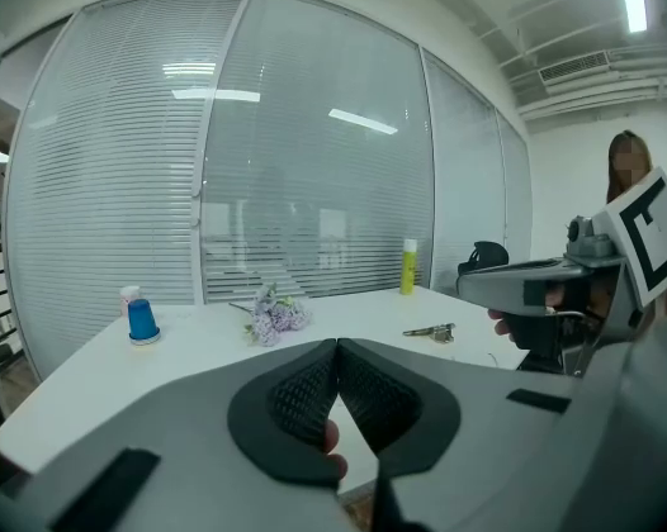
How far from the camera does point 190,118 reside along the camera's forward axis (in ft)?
1.480

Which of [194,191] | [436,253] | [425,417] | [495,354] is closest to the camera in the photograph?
[425,417]

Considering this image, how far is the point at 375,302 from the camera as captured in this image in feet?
2.308

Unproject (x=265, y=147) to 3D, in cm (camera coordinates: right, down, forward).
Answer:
(-24.0, -41.5, 57.8)

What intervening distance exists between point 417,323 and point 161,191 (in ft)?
2.962

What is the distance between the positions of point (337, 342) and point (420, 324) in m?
0.496

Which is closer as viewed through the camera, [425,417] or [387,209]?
[425,417]

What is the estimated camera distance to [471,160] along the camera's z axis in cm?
105.7

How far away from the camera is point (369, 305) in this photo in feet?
2.183

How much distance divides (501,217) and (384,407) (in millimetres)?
1993

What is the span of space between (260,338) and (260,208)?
43.3 cm

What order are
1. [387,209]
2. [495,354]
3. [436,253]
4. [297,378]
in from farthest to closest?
[436,253]
[387,209]
[495,354]
[297,378]

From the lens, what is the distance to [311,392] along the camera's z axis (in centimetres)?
8.1

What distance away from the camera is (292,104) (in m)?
0.575

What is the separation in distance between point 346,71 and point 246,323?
109.2 cm

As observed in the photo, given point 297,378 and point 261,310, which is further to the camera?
point 261,310

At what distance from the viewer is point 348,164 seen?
71.0 cm

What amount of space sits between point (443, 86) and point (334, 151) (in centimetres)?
107.7

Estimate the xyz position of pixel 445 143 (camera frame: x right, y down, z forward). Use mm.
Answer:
(686, -727, 929)

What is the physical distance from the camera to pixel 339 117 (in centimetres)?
65.5

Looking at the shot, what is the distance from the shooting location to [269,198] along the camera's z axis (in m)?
0.622

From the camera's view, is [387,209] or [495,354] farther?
[387,209]

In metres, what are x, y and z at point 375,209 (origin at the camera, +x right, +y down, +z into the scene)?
(0.185, -0.243, 0.796)
